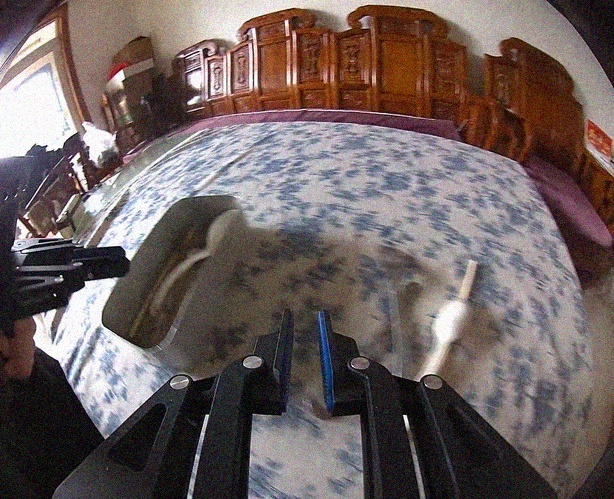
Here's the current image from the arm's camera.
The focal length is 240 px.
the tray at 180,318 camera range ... 0.17 m.
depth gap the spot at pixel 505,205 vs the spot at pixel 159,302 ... 0.06 m.
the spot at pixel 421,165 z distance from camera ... 0.39 m.
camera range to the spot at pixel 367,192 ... 0.34 m.
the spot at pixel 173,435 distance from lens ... 0.04 m.
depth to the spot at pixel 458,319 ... 0.18 m.
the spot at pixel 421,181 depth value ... 0.35 m.
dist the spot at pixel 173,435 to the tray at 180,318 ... 0.15 m.
